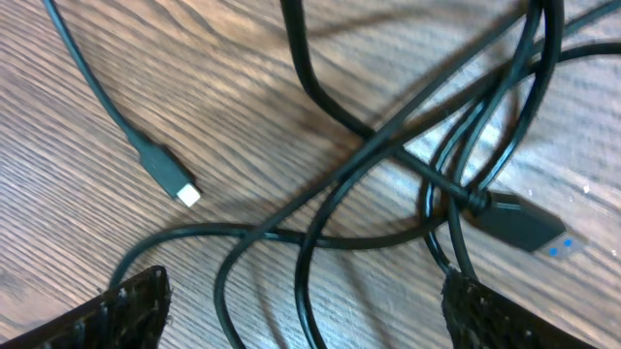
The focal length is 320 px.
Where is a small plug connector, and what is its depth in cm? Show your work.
Position in the image: (514, 219)
Endpoints: (520, 247), (540, 207)
Span in pixels = √((540 − 520)² + (247 − 207)²) = 45 px
Real span ≈ 1.7 cm
Distance from the camera = focal length × real span / span in pixels = 320 × 1.7 / 45 = 12.1 cm
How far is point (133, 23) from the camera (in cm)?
14.0
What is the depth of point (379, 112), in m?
0.128
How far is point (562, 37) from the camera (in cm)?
11.6
